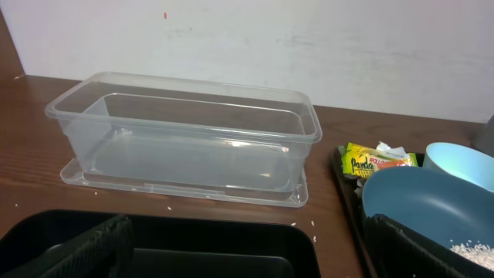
### To get the snack wrapper @ (364, 159) more centred, should the arm rotate the camera a bit left?
No.

### Poking the snack wrapper @ (364, 159) so it moves away from the image's vertical centre line: right or left side?
Left.

